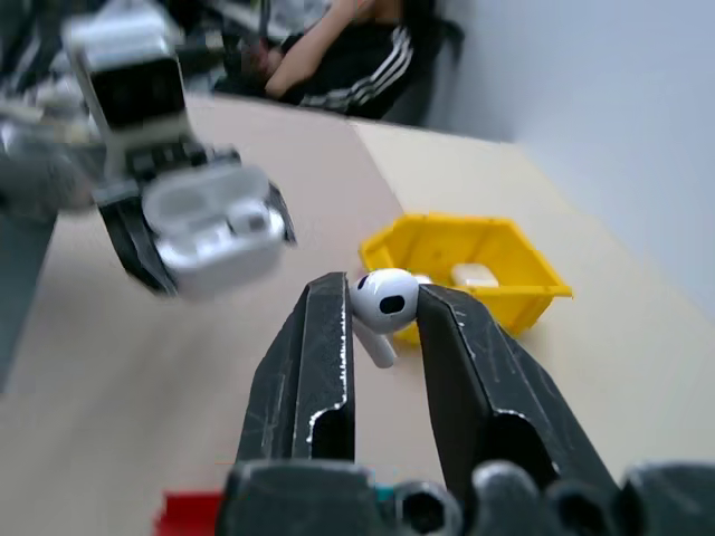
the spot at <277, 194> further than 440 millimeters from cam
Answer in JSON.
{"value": false}
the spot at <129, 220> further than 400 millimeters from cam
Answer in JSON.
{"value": false}
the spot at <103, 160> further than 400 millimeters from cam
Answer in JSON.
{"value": false}
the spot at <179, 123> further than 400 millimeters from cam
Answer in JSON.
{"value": false}
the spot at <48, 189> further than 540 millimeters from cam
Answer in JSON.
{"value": false}
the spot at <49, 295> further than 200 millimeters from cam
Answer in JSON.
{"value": true}
